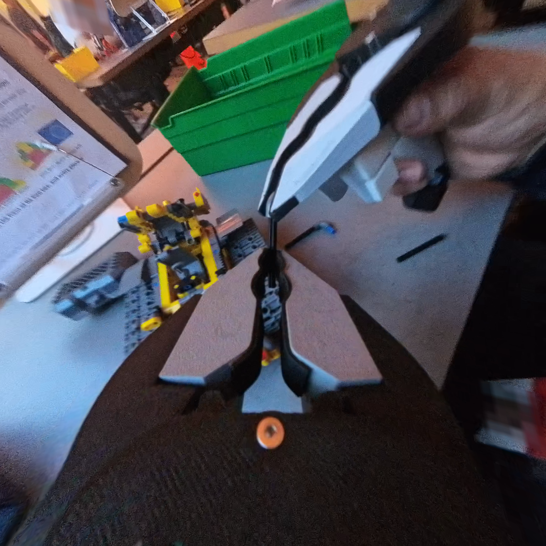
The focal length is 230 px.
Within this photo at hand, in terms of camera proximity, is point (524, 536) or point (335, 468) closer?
point (335, 468)

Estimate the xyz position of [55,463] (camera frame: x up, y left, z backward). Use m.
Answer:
(-0.179, 0.204, -0.214)

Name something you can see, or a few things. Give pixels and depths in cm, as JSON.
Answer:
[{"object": "grey perforated beam", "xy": [270, 310], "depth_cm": 18.5}, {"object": "thin black axle", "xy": [272, 233], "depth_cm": 13.3}, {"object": "sign board", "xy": [50, 165], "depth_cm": 30.8}]

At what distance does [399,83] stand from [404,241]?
0.16 metres

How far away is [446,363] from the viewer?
0.17 m

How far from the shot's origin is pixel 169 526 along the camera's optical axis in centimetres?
3.8

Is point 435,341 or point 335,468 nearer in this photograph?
point 335,468

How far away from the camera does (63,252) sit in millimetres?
408

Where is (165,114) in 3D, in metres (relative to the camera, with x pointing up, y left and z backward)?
(0.247, 0.167, -0.357)

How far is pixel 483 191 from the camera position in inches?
8.85

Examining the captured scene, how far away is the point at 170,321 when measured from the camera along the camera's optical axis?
0.08 m

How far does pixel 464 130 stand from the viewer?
0.466 ft

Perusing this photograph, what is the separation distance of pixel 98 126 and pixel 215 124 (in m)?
0.18

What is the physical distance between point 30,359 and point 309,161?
0.42m

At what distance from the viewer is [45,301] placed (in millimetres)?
365

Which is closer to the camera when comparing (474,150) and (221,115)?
(474,150)

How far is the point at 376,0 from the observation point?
0.39 meters

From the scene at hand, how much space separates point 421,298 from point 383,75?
6.38 inches
